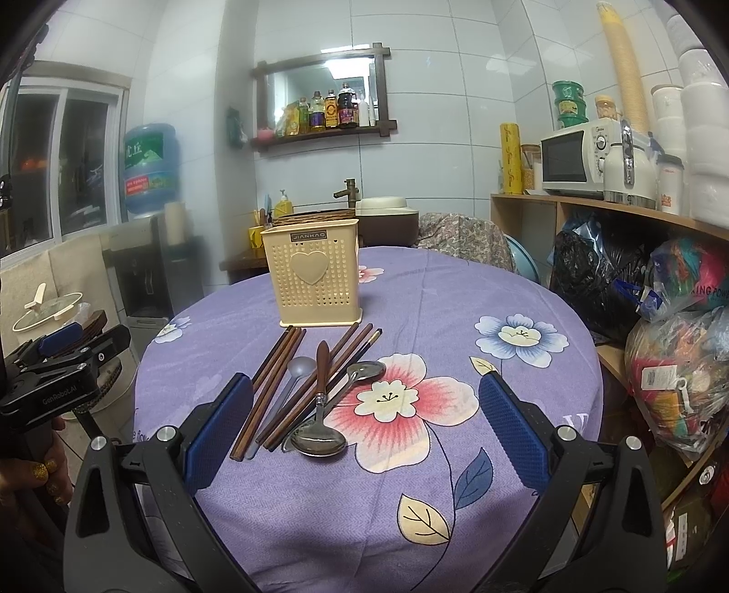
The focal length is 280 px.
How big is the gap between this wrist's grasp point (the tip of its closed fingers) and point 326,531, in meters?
0.12

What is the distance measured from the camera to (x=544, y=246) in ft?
3.70

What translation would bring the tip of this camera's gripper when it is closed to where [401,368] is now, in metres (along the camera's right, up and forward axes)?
(0.040, -0.049, 0.184)

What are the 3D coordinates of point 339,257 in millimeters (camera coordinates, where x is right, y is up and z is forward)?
(-37, 51, 391)

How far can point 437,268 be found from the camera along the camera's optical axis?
664 mm

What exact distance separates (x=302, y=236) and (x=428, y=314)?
0.23 meters

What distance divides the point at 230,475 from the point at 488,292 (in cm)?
50.5

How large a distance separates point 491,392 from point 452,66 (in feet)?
5.53

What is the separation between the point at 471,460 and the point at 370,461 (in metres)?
0.08

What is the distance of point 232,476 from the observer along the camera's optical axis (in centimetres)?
17.2

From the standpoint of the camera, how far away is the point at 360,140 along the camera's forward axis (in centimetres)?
129.2

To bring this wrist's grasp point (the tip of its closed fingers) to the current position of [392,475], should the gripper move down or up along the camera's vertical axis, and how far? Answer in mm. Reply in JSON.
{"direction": "down", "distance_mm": 100}

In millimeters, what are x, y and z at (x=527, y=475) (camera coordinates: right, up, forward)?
(49, -54, 60)

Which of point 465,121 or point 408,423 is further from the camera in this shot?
point 465,121

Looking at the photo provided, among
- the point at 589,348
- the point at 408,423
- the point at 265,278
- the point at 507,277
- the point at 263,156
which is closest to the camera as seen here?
the point at 408,423

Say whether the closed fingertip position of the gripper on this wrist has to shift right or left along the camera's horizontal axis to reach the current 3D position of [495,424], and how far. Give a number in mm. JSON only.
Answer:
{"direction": "right", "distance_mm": 49}

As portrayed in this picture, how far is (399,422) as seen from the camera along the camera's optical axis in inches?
9.21

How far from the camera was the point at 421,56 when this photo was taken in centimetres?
109.4

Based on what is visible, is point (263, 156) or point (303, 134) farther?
point (263, 156)

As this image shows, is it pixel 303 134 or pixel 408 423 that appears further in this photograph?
pixel 303 134

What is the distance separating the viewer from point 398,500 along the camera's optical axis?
156 mm

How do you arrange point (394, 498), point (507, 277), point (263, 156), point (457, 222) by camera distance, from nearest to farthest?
1. point (394, 498)
2. point (507, 277)
3. point (457, 222)
4. point (263, 156)

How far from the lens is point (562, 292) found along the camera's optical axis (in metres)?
0.68

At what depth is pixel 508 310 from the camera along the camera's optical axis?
425mm

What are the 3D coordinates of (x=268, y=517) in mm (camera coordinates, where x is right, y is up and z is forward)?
(-68, -156, 141)

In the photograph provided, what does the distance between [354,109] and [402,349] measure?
1.25 metres

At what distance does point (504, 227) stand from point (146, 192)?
5.688ft
